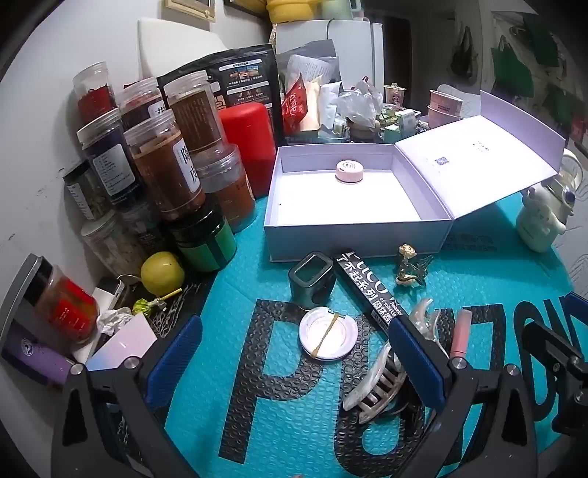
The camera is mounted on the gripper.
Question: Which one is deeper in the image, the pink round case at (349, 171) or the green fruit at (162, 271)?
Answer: the pink round case

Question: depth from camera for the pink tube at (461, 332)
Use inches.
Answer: approximately 5.9 in

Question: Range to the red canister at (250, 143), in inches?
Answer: approximately 12.3 in

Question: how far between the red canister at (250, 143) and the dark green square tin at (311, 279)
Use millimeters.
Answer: approximately 231 mm

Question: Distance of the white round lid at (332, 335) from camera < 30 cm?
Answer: yes

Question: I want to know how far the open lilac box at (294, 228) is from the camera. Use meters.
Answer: approximately 0.236 m

